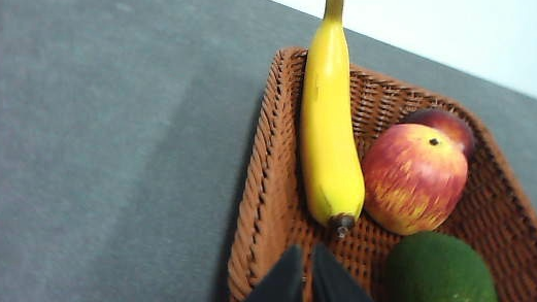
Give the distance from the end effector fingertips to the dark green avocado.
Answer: 129 mm
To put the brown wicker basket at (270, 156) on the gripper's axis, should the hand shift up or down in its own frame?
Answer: Down
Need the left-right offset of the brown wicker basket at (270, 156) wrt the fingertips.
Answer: Left by 21 mm
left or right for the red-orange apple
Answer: Right
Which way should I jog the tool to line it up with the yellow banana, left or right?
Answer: Right
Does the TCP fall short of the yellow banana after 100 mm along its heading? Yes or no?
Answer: Yes
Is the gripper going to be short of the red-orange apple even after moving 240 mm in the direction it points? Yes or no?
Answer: No
